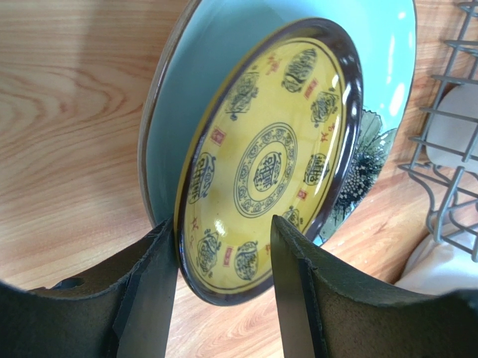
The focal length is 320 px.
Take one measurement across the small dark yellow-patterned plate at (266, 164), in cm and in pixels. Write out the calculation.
Real span ≈ 14.4 cm
Opposite edges: (212, 303), (322, 19)
Span in pixels = √((322 − 212)² + (303 − 19)²) = 305 px
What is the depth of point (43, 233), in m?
0.157
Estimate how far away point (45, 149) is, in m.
0.142
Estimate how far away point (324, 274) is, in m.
0.080
